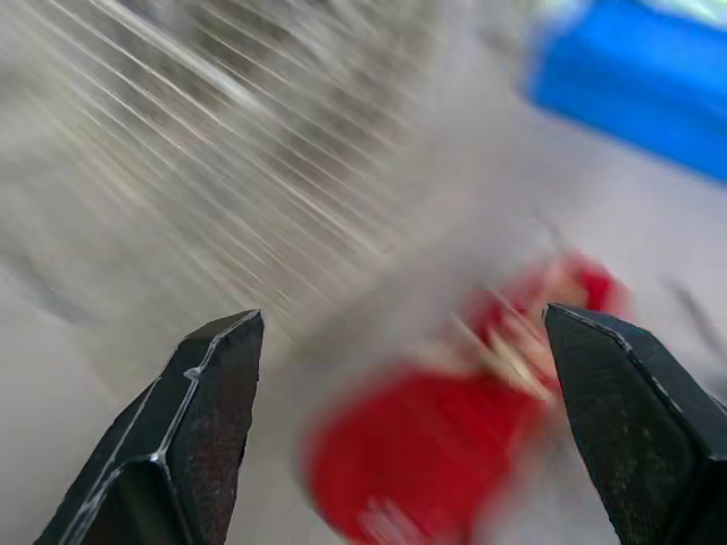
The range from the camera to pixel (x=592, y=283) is 20.1 cm.
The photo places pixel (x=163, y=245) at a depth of 25.4 cm.
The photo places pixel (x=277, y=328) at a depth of 22.4 cm.
